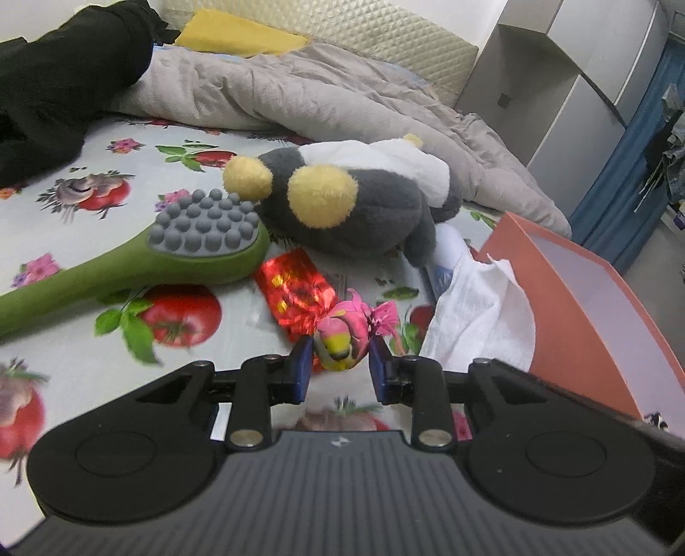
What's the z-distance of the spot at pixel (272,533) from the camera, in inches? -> approx. 1.4 in
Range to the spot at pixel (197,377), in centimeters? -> approx. 8.5 cm
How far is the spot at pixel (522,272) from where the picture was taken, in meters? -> approx. 0.302 m
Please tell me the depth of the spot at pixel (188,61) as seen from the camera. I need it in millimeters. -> approx. 486 mm
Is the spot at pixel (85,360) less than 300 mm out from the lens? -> yes
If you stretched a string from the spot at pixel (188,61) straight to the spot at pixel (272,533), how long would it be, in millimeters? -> approx. 703 mm
